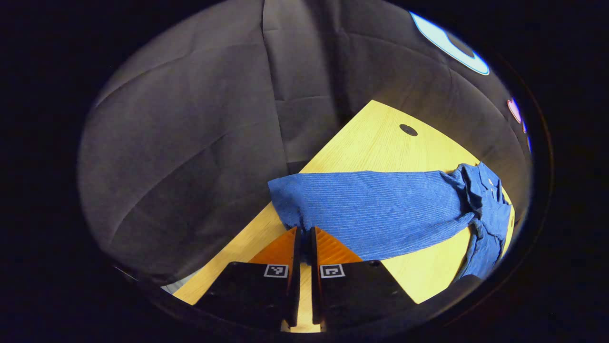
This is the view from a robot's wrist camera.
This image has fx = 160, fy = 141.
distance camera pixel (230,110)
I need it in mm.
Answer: 389 millimeters
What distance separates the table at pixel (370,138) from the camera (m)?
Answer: 0.302 meters
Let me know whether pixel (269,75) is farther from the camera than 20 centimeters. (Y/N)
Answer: Y
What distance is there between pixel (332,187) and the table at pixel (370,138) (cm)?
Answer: 18.3 centimeters
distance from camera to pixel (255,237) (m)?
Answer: 0.151 meters
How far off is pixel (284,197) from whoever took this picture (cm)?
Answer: 18.7 centimeters
